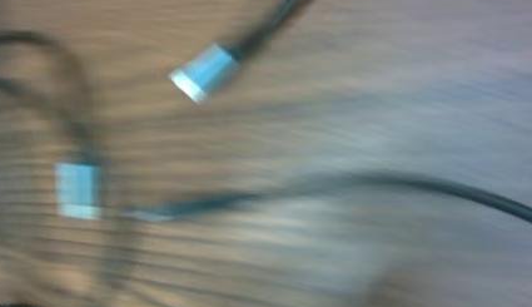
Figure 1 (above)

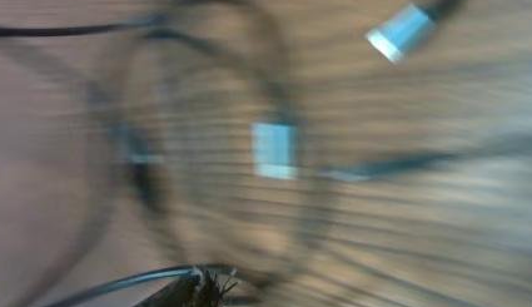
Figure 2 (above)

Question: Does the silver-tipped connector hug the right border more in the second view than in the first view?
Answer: Yes.

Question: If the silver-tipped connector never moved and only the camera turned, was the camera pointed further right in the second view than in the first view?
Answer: No.

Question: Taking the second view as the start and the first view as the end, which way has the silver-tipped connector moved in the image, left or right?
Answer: Left.

